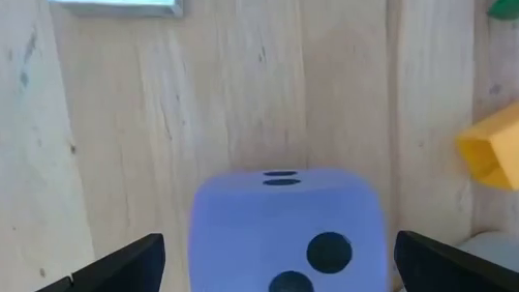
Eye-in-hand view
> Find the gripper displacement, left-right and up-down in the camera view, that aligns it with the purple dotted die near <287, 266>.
right: 0.5 centimetres, down: 1.7 centimetres
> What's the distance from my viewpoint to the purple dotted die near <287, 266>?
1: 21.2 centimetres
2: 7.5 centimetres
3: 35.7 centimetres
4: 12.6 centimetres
4
